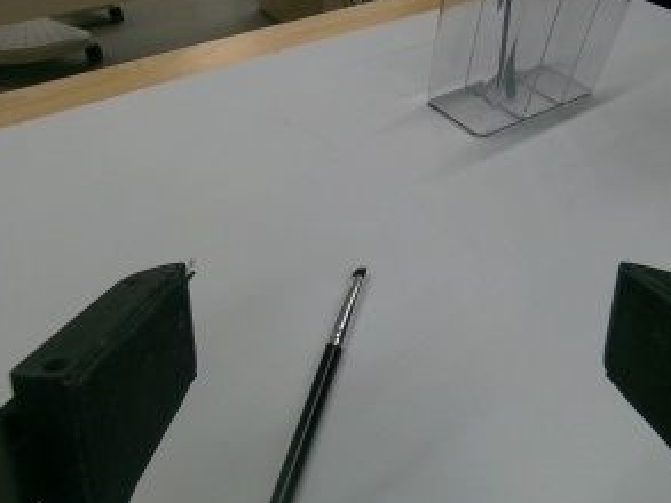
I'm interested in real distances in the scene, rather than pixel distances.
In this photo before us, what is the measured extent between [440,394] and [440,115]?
22.1 cm

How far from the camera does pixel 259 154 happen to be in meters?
0.321

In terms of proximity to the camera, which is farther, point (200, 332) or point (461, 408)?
point (200, 332)

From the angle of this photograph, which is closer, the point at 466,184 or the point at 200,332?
the point at 200,332

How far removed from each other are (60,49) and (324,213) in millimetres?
1693

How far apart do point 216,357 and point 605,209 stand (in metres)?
0.232

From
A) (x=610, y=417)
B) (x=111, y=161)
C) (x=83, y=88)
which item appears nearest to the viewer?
(x=610, y=417)

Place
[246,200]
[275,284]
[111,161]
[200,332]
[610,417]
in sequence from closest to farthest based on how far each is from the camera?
1. [610,417]
2. [200,332]
3. [275,284]
4. [246,200]
5. [111,161]

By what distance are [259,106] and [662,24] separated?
0.413 m

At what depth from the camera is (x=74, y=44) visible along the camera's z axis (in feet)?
5.304

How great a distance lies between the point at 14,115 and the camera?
386 mm

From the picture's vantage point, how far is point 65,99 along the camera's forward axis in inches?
15.88

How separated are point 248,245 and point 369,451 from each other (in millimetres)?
124

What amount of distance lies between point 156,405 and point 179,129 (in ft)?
0.950

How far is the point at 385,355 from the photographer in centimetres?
21.6

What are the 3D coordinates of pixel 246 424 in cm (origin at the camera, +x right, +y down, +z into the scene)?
(-3.5, 6.8, 19.4)

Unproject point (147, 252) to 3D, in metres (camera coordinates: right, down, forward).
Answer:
(-0.097, 0.001, 0.259)

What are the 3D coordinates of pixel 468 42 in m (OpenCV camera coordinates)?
(0.084, -0.131, 0.310)

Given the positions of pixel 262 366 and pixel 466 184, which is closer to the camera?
pixel 262 366

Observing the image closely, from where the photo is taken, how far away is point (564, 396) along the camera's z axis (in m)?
0.201

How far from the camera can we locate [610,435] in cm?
18.9

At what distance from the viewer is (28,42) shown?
1.563 m

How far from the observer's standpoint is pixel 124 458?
0.074m
